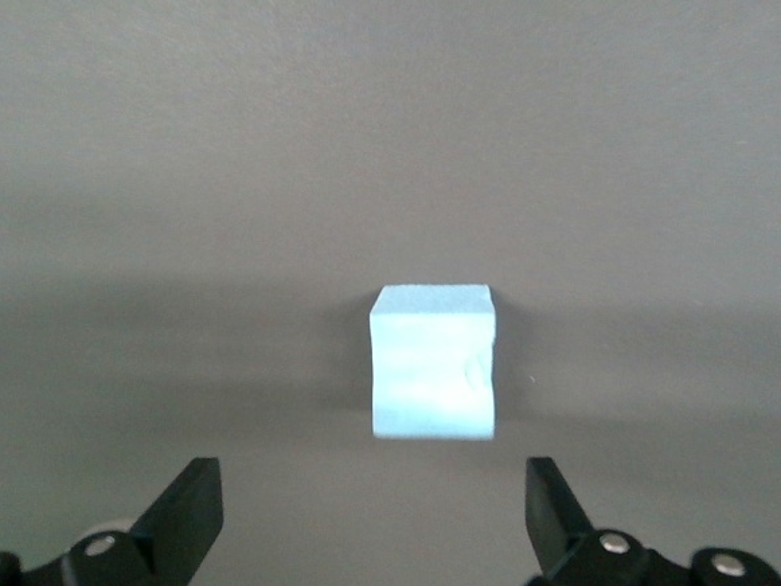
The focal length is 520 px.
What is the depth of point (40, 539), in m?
0.355
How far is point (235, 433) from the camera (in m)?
0.323
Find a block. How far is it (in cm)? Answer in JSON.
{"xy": [430, 331], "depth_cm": 23.9}
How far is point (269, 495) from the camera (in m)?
0.331
